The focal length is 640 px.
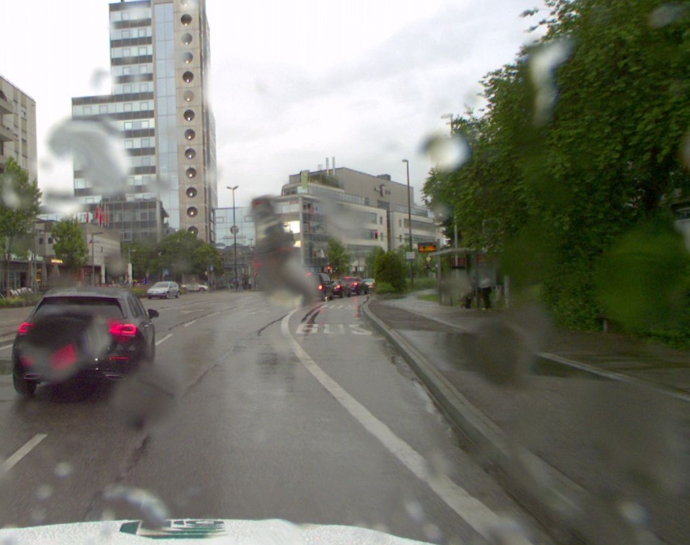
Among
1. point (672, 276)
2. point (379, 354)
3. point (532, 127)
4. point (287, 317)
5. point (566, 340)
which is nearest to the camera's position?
point (379, 354)

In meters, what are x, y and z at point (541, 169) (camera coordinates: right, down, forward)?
(4.68, -2.64, 18.73)

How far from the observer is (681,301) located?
15.2m

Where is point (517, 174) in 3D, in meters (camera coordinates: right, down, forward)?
(4.45, -2.73, 20.27)

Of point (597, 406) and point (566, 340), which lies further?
point (566, 340)

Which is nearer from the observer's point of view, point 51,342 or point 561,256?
point 51,342

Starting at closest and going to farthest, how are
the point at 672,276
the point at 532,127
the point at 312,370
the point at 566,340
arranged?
the point at 312,370, the point at 672,276, the point at 566,340, the point at 532,127

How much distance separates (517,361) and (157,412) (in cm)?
702

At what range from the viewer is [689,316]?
49.4 ft

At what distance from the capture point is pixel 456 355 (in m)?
12.8

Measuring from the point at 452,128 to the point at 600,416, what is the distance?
15.2m

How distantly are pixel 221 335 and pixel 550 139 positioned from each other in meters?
10.3

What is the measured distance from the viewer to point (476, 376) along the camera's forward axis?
10006mm

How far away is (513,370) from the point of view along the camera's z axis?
10.9 meters

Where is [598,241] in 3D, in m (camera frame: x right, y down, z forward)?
(6.10, -0.77, 19.14)

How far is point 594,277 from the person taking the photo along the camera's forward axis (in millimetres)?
18948

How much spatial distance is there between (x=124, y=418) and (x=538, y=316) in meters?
17.1

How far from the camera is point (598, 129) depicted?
18196 millimetres

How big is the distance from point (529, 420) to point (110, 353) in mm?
4418

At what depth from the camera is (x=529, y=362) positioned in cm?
1210

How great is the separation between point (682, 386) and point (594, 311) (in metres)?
8.90

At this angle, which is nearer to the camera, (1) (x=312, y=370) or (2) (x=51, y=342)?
(2) (x=51, y=342)

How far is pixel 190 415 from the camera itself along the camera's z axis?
7.07 m
